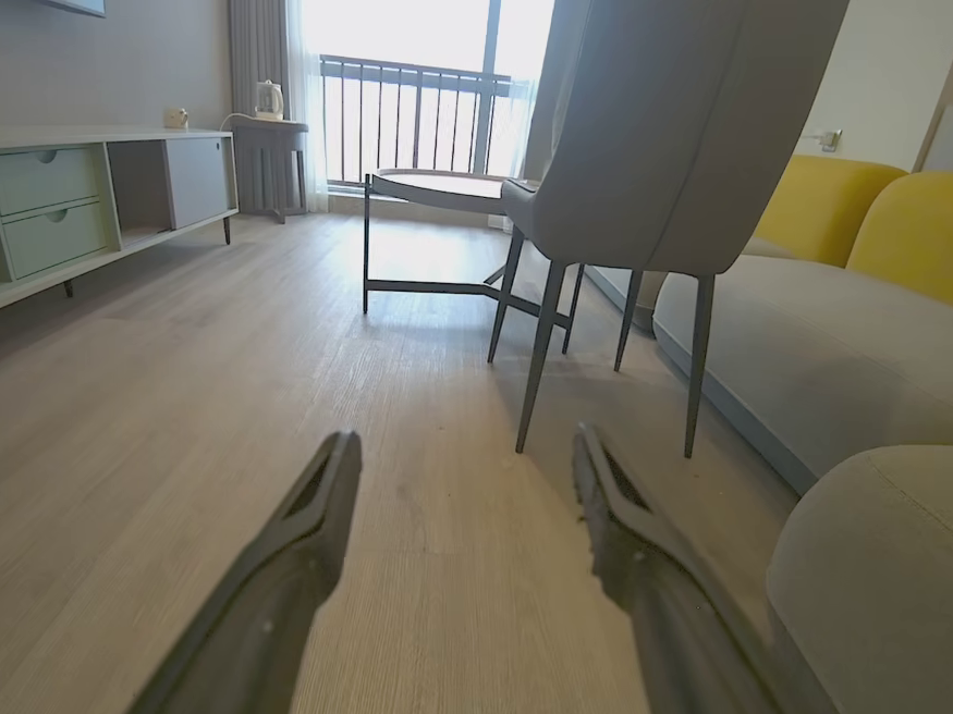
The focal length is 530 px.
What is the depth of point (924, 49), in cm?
196.8
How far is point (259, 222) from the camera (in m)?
3.267
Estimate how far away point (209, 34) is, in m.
3.106
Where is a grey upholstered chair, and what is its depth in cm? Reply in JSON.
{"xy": [658, 132], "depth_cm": 87.2}
